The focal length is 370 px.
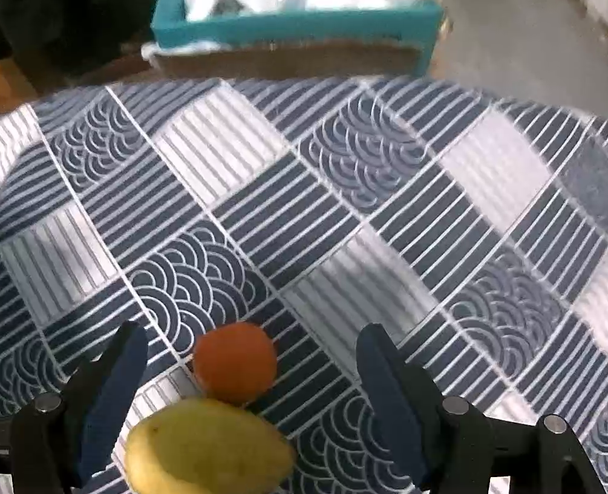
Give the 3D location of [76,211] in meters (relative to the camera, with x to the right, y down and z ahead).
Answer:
(-0.167, -0.025, 0.239)

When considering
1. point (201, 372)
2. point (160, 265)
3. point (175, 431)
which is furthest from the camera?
point (160, 265)

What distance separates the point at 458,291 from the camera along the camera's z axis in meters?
0.226

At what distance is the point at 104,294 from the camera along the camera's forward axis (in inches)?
8.72

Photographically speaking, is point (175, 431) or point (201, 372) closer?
point (175, 431)

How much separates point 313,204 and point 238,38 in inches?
10.13

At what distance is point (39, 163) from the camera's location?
245 mm

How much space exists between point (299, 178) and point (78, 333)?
0.599 ft

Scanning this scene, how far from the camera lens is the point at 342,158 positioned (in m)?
0.254

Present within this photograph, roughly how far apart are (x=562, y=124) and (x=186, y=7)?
47.2cm

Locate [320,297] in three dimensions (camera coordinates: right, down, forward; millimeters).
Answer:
(10, 31, 229)

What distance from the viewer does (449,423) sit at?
73mm

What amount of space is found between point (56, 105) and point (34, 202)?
10.0 cm

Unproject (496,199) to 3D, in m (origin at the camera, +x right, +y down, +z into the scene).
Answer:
(0.141, -0.032, 0.243)

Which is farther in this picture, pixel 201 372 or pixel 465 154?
pixel 465 154

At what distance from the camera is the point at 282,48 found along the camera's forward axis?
394mm

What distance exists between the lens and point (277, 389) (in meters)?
0.207

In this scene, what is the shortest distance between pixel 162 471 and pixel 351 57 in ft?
1.471

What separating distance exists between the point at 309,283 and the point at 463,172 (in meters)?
0.135

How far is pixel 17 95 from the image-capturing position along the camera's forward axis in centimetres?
66.2

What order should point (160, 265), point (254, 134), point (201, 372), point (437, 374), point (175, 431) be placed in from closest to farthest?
point (175, 431) → point (201, 372) → point (437, 374) → point (160, 265) → point (254, 134)

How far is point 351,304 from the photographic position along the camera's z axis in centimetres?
22.6

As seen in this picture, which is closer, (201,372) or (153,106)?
(201,372)
